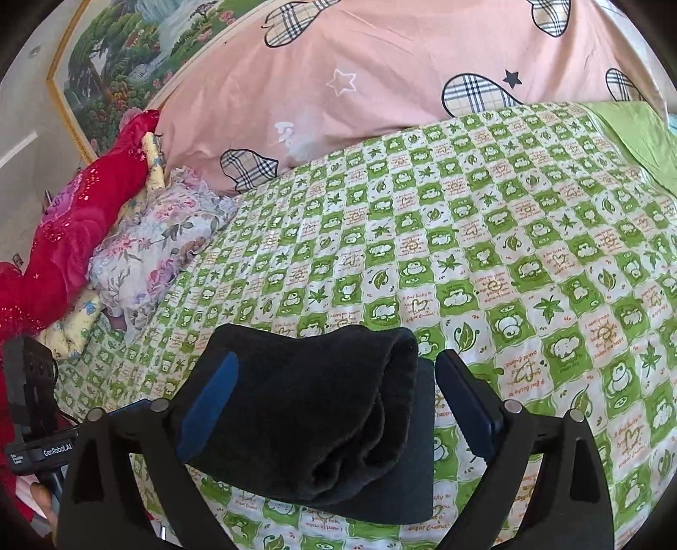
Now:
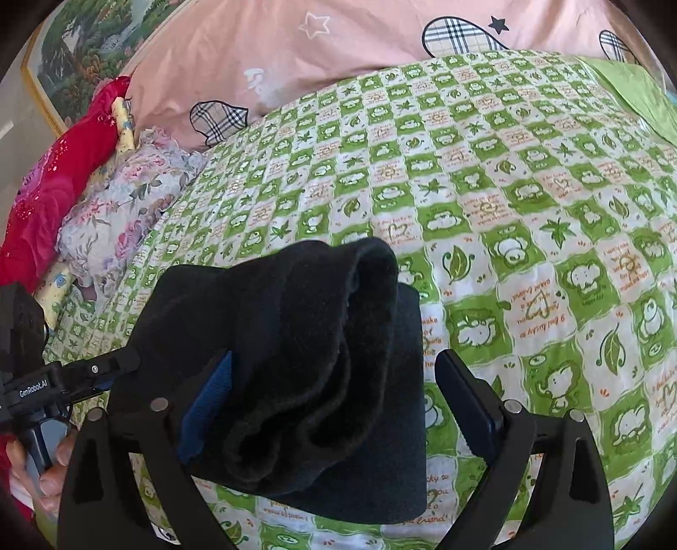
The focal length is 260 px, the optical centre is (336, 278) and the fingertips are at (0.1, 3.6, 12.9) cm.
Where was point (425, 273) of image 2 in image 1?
[440, 344]
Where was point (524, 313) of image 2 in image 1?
[513, 377]
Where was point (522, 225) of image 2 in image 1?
[520, 304]
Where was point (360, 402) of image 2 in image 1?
[391, 437]
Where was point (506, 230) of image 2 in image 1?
[506, 308]
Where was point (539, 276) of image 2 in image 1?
[528, 349]
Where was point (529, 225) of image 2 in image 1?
[526, 304]
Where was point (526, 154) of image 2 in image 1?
[532, 228]
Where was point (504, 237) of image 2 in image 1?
[504, 316]
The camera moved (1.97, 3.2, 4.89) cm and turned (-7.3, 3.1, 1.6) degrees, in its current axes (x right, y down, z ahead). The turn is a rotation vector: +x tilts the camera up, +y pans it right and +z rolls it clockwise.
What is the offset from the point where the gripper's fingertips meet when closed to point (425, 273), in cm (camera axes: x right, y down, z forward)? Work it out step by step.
Match in image 1: (440, 344)
Lens distortion: too large to triangulate
Depth ~ 17.4 cm
Right of the camera ~ 6.3 cm
Down from the camera ~ -0.3 cm
Offset = (right, down, depth) - fingertips = (6.3, -0.3, 17.4) - (0.1, 3.6, 12.9) = (6.2, -3.9, 4.5) cm
Would the fingertips close on that exact spot? no
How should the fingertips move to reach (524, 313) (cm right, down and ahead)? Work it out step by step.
Match in image 1: (513, 377)
Lens distortion: too large to triangulate
Depth ~ 12.4 cm
Right of the camera ~ 11.2 cm
Down from the camera ~ 2.1 cm
Offset = (right, down, depth) - fingertips = (11.2, 2.1, 12.4) - (0.1, 3.6, 12.9) = (11.1, -1.5, -0.5) cm
Would the fingertips close on that exact spot? no
